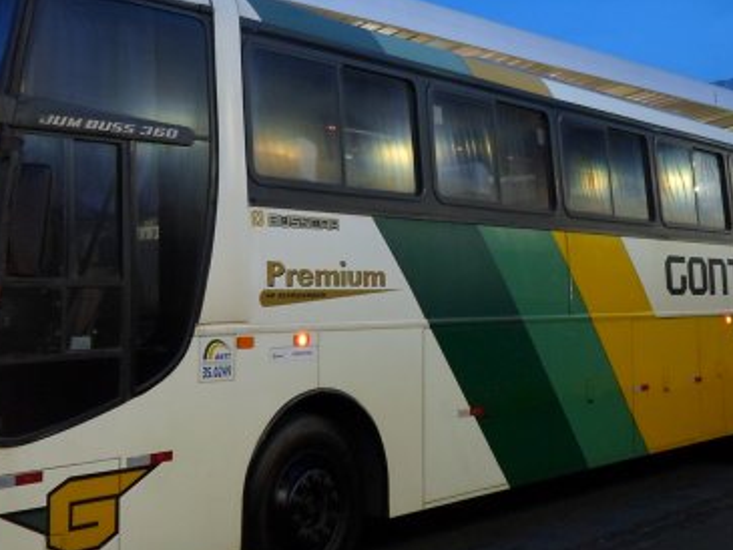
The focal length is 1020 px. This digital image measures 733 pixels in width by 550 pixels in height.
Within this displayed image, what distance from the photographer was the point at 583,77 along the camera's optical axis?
1603cm

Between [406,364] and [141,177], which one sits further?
[406,364]

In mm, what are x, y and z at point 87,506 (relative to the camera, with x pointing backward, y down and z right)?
(-4649, 1062, -1279)

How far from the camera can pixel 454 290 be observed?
6985 mm

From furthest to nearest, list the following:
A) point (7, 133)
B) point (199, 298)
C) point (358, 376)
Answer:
point (358, 376) > point (199, 298) > point (7, 133)

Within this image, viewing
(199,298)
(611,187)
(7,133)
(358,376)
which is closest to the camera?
(7,133)

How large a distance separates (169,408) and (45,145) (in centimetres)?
143

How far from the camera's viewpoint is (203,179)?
530 cm

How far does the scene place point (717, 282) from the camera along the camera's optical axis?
10212mm

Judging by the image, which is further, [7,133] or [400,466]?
[400,466]

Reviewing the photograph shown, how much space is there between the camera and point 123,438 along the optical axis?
482cm

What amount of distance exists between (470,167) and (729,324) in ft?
14.4

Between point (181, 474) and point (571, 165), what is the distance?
15.1ft

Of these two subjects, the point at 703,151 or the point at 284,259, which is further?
the point at 703,151

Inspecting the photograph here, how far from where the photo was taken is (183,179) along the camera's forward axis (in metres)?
5.20

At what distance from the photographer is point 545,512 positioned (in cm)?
853

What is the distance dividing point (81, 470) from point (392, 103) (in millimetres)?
3288

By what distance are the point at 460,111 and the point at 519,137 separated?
28.9 inches

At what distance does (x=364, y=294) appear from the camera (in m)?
6.28

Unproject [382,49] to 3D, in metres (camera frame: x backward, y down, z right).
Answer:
(-6.69, -1.49, 0.11)

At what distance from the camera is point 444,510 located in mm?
8656

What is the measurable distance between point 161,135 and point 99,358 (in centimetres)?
118

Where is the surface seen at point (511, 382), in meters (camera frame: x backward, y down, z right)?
(-7.47, 0.77, 1.03)
